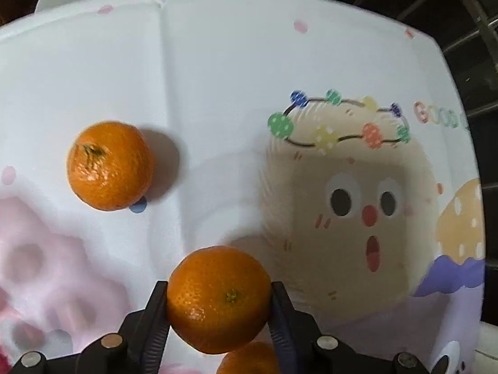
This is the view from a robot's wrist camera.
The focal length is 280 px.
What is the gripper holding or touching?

An orange citrus fruit, between its jaws.

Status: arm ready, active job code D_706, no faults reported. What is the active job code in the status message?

The active job code is D_706.

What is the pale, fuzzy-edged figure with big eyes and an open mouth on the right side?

It is a cartoon character printed on the white surface.

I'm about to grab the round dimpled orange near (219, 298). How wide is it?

I'd say 41mm.

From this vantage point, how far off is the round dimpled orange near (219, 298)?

98mm or so.

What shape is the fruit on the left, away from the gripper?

It is round, like a slightly flattened ball.

